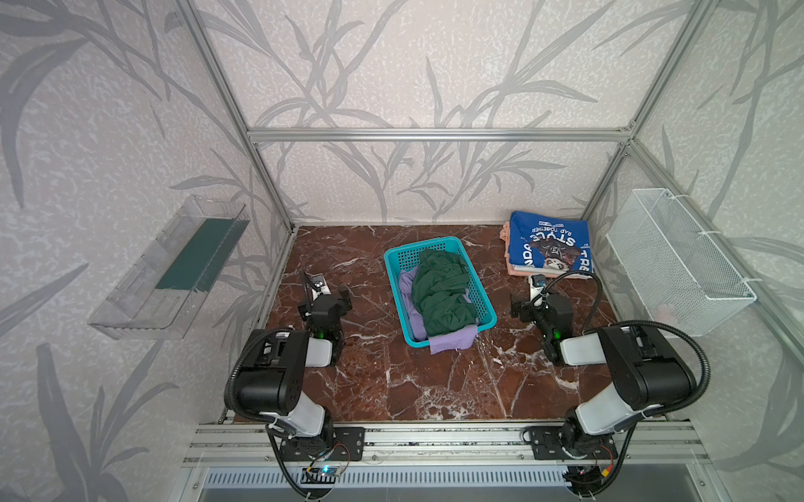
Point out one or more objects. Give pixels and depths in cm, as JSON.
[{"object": "white wire mesh basket", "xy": [683, 292], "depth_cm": 78.3}, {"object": "aluminium frame rail base", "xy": [249, 445], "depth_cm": 75.9}, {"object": "aluminium back crossbar", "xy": [596, 135], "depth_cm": 96.1}]
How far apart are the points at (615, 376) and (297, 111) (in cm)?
103.0
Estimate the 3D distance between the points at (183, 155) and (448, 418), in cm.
92.3
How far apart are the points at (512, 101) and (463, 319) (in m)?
0.662
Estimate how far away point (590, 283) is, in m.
1.065
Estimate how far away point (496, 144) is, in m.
1.031
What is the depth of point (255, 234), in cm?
105.9
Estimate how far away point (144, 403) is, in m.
0.636
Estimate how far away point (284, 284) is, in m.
1.062
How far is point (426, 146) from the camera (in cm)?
103.1
